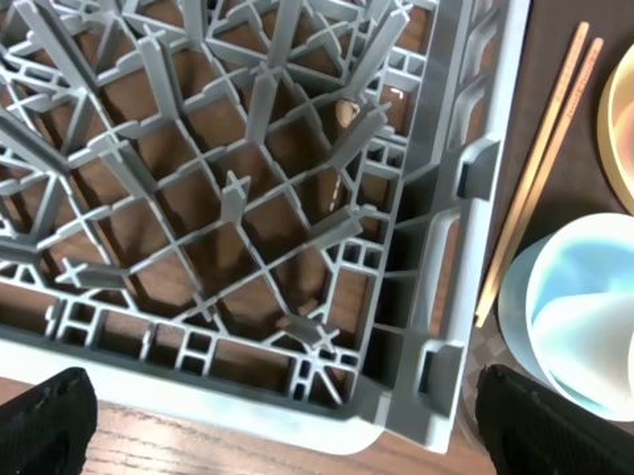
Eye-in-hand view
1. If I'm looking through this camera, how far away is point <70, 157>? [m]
0.240 m
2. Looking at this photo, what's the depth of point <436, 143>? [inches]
9.9 in
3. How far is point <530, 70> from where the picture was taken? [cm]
32.6 cm
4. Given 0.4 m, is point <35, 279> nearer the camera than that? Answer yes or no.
yes
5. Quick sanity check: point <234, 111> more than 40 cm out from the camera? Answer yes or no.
no
